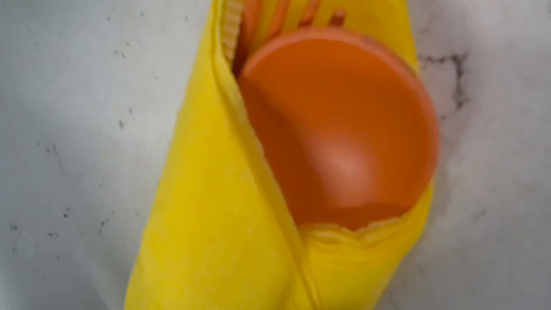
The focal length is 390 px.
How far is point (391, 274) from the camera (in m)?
0.080
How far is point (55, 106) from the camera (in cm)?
13.7
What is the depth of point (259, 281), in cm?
7.9
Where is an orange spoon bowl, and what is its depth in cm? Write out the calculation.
Position in the image: (344, 122)
Opposite edges: (305, 29), (386, 218)
Size in the image = √((386 − 305)² + (218 − 29)²) = 206 px
Actual size ≈ 3.9 cm
Depth = focal length × actual size / size in the image = 390 × 3.9 / 206 = 7.4 cm
